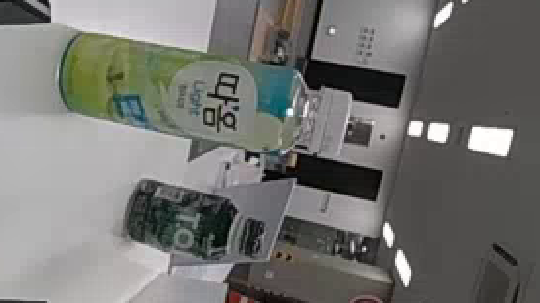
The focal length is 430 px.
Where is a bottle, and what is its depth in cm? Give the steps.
Location: (229, 100)
Endpoints: (195, 137), (211, 55)
Apparent size = sqrt((211 - 195)^2 + (137 - 55)^2) = 84 px
True size: about 4.9 cm
Depth = focal length * true size / apparent size = 430 * 4.9 / 84 = 25.1 cm
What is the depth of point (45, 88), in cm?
25.7
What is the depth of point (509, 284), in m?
3.605
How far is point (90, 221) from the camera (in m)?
0.351
